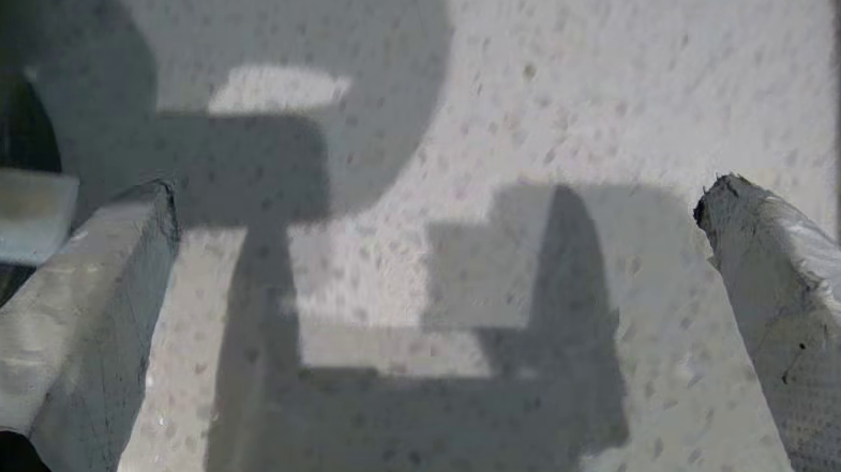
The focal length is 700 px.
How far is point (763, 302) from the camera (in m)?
0.106
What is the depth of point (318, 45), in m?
0.210
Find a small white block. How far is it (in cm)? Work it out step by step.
Position in the image: (15, 210)
Edges: (6, 262), (18, 169)
Size in the image = sqrt((18 - 6)**2 + (262 - 169)**2) = 94 px
Real size ~ 1.8 cm
Depth = focal length * real size / size in the image = 700 * 1.8 / 94 = 13.4 cm
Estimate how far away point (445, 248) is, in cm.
19.0
